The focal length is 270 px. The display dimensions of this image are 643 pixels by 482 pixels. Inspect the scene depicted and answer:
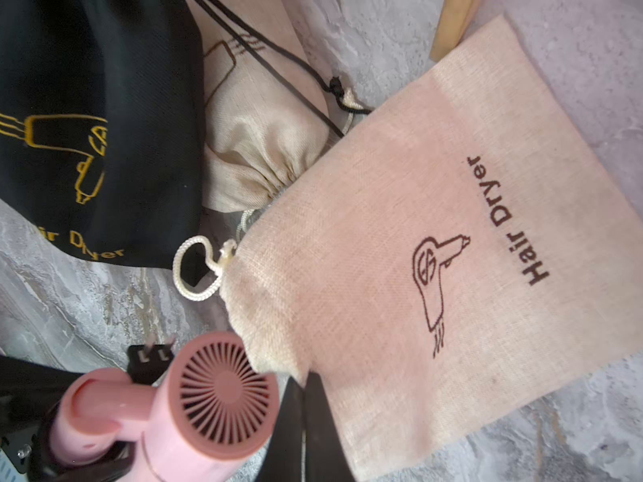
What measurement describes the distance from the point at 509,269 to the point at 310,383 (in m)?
0.16

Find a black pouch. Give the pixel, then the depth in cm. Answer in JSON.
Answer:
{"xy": [60, 125], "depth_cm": 14.4}

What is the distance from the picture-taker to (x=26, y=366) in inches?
5.35

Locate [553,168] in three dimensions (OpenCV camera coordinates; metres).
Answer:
(0.148, -0.044, 0.186)

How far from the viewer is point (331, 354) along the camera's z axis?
0.11 metres

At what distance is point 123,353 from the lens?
272 mm

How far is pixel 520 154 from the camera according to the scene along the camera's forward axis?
0.613 ft

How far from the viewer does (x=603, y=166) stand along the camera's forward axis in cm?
18.4

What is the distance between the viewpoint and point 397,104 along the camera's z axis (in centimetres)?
18.0

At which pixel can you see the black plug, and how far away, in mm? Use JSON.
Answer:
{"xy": [150, 360], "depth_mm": 163}

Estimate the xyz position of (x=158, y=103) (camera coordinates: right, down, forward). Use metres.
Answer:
(-0.082, -0.064, 0.128)

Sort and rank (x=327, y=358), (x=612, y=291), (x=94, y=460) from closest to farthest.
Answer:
1. (x=327, y=358)
2. (x=94, y=460)
3. (x=612, y=291)

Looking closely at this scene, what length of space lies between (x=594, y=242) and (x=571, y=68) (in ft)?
0.35

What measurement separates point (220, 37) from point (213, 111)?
4.3 centimetres

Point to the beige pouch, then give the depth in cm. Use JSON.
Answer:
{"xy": [436, 250], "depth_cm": 17.0}

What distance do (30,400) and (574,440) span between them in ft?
1.13

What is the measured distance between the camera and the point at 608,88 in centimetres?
18.4

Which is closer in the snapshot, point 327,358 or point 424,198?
point 327,358

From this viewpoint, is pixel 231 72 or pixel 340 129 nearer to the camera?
pixel 231 72

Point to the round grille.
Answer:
[224,386]

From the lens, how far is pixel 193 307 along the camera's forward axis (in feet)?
0.83
